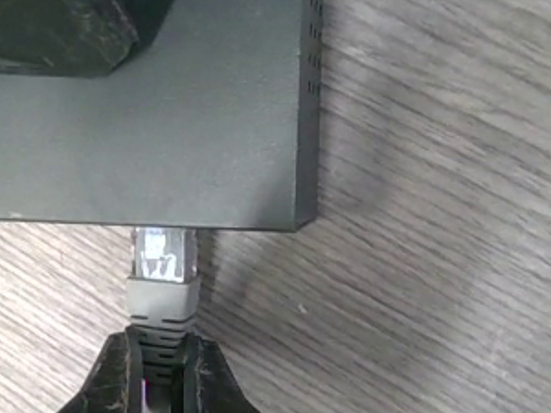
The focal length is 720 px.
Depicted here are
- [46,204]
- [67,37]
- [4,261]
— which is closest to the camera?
[67,37]

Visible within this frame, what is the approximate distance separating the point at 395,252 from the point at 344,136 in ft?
0.082

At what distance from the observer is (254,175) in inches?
4.96

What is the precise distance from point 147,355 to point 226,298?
0.078 feet

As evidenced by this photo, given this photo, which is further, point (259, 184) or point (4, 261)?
point (4, 261)

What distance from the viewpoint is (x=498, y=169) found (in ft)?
0.463

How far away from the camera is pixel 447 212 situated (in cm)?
14.4

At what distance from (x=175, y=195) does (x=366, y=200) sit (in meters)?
0.040

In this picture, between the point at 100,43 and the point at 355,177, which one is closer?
the point at 100,43

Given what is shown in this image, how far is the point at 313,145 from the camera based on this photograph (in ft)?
0.457

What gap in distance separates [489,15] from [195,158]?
0.197 ft

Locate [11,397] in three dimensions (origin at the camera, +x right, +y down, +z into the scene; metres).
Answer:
(-0.064, 0.046, 0.166)

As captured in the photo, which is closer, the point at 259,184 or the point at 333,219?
the point at 259,184

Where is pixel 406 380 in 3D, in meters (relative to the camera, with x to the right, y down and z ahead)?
(0.026, 0.035, 0.147)

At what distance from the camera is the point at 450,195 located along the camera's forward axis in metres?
0.143

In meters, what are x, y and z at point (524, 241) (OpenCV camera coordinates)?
(0.046, 0.007, 0.141)

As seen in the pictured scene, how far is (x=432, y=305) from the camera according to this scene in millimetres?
145

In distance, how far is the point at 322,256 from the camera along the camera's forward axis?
0.149 m

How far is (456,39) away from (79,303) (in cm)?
9.6

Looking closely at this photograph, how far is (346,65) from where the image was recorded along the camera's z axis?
14.5cm

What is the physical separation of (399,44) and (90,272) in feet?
0.264

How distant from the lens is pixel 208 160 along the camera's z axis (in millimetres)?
127

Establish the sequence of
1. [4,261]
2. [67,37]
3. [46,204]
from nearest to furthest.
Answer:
[67,37]
[46,204]
[4,261]
